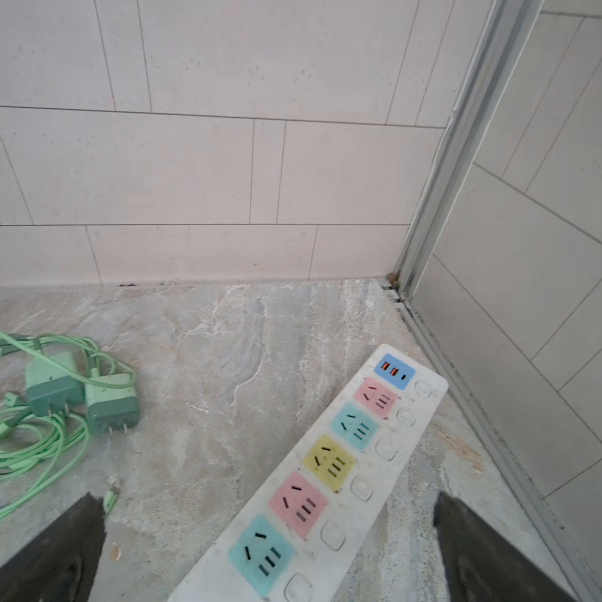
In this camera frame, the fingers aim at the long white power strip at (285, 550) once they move down.
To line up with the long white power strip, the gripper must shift right.
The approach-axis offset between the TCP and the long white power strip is eight centimetres.
